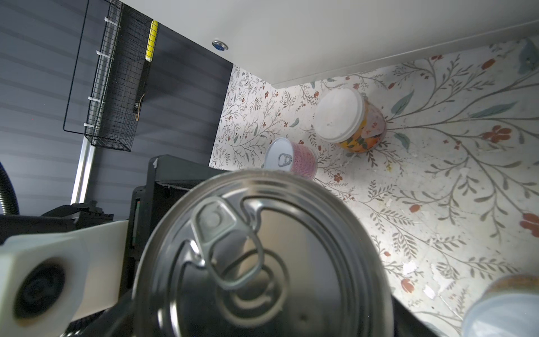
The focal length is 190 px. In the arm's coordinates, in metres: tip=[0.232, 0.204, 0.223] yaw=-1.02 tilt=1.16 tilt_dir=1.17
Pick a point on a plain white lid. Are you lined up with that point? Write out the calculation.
Plain white lid: pixel (341, 107)
Where the gripper would land if lowered straight down: (405, 255)
Gap right in the image ≈ -0.003 m
Gap up in the image ≈ 0.156 m
Image right, in the arm's axes = (cos(yaw), sin(yaw)) = (cos(-1.02), sin(-1.02)) = (0.523, -0.852)
Image up, in the arm's axes = (-sin(yaw), cos(yaw)) = (0.852, 0.523)
Move = gap right × image right + gap up × image up = -0.003 × (0.523, -0.852) + 0.156 × (0.852, 0.523) = (0.131, 0.084) m
Goal = tip + move = (0.232, 0.204) + (0.131, 0.084) = (0.363, 0.288) m
Length of the move = √(0.131² + 0.084²) = 0.156 m
Lined up (within 0.02 m)? 0.156 ≥ 0.02, so no
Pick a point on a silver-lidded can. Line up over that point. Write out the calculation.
Silver-lidded can: pixel (261, 261)
Where the gripper would land if lowered straight down: (405, 255)
Gap right in the image ≈ 0.028 m (as if seen from straight overhead; perspective puts the point's pixel left of the landing spot)
Gap up in the image ≈ 0.007 m (as if seen from straight overhead; perspective puts the point's pixel below the landing spot)
Image right, in the arm's axes = (cos(yaw), sin(yaw)) = (cos(-1.02), sin(-1.02)) = (0.523, -0.852)
Image up, in the arm's axes = (-sin(yaw), cos(yaw)) = (0.852, 0.523)
Move = gap right × image right + gap up × image up = 0.028 × (0.523, -0.852) + 0.007 × (0.852, 0.523) = (0.021, -0.020) m
Goal = tip + move = (0.232, 0.204) + (0.021, -0.020) = (0.253, 0.184) m
Length of the move = √(0.021² + (-0.020)²) = 0.029 m
Already lined up (within 0.02 m)? 0.029 ≥ 0.02, so no
